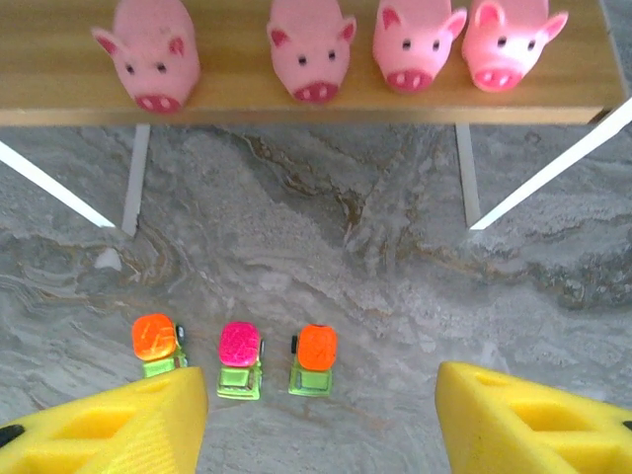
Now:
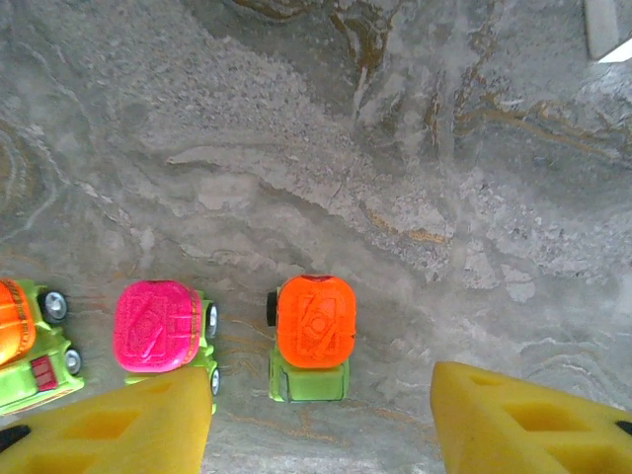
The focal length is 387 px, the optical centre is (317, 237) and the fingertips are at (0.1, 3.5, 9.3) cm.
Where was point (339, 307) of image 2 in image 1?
[328, 340]
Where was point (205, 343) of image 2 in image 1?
[258, 359]
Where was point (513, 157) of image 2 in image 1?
[426, 274]
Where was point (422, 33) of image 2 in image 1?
[381, 207]
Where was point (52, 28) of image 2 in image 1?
[195, 192]
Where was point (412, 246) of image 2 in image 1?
[370, 317]
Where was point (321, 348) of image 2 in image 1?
[319, 358]
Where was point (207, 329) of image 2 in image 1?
[260, 352]
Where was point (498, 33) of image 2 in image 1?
[420, 210]
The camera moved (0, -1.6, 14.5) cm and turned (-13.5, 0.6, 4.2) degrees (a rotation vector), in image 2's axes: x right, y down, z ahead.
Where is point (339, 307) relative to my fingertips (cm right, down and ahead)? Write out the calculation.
Same point in image 1: (328, 340)
Lens distortion: small
Corrected for the turn = (328, 340) rotated by (13.5, -0.6, -4.2) degrees = (328, 246)
Disparity in y = 246 - 307 = -61 px
Pixels from centre = 246 - 237 = 9 px
Depth = (focal length × move down - pixels from centre × move ahead) / disparity = (387 × (-1.6) - 9 × 14.5) / (-61) = (-619.2 - 130.5) / (-61) = -749.7 / (-61) = 12.3 cm
Right of the camera = (x - centre x) × depth / focal length = (339 - 317) × 12.3 / 387 = 0.7 cm
Down from the camera = (y - centre y) × depth / focal length = (307 - 237) × 12.3 / 387 = 2.2 cm
From the fingertips = (right, down, depth) - fingertips = (0.7, 2.2, 12.3) - (0.1, 3.5, 9.3) = (0.6, -1.3, 3.0) cm
Between the fingers? no
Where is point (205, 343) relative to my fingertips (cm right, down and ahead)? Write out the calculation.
Same point in image 1: (258, 359)
Lens distortion: small
Corrected for the turn = (258, 359) rotated by (13.5, -0.6, -4.2) degrees = (262, 268)
Disparity in y = 268 - 343 = -75 px
Pixels from centre = 268 - 237 = 31 px
Depth = (focal length × move down - pixels from centre × move ahead) / disparity = (387 × (-1.6) - 31 × 14.5) / (-75) = (-619.2 - 449.5) / (-75) = -1068.7 / (-75) = 14.2 cm
Right of the camera = (x - centre x) × depth / focal length = (205 - 317) × 14.2 / 387 = -4.1 cm
Down from the camera = (y - centre y) × depth / focal length = (343 - 237) × 14.2 / 387 = 3.9 cm
From the fingertips = (right, down, depth) - fingertips = (-4.1, 3.9, 14.2) - (0.1, 3.5, 9.3) = (-4.2, 0.4, 4.9) cm
Between the fingers? no
